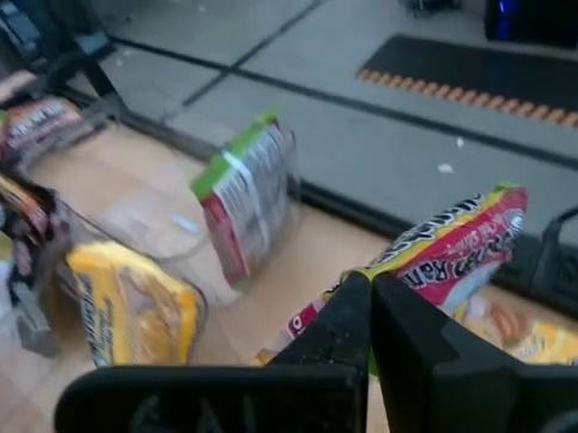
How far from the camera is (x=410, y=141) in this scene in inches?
66.25

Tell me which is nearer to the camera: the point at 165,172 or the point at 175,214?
the point at 175,214

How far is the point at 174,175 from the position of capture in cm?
52.5

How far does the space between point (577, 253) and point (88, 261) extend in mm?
392

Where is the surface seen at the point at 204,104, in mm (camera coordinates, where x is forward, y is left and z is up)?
(2175, 454, 612)

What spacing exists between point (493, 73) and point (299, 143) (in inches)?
40.88

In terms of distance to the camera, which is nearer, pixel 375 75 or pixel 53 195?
pixel 53 195

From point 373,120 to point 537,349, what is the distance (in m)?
1.655

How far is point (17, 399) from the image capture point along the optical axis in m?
0.371

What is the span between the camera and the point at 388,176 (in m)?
1.585

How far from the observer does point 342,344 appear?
6.3 cm

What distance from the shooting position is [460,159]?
155.8 centimetres

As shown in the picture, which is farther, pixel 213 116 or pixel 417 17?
pixel 417 17

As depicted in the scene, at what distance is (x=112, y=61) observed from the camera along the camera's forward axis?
271.3cm

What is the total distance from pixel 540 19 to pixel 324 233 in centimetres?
213.7

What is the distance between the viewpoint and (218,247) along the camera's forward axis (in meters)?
0.341

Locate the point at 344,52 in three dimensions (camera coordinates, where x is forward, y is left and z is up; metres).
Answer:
(2.247, -0.329, 0.955)

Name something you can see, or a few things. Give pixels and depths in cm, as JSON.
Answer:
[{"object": "pink-green packet", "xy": [246, 191], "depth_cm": 31.4}, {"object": "pink-and-yellow packet", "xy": [429, 271], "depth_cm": 11.4}]
